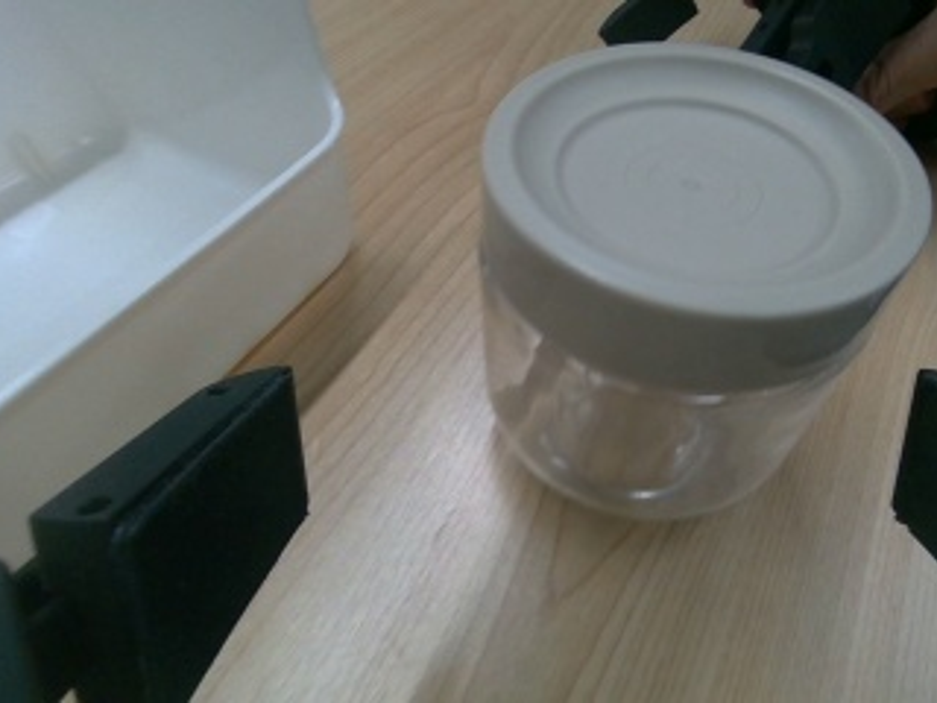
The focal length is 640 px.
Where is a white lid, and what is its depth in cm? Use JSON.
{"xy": [710, 206], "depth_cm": 11.4}
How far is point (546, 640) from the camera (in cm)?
14.5
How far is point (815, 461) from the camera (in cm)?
17.5
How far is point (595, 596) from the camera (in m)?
0.151
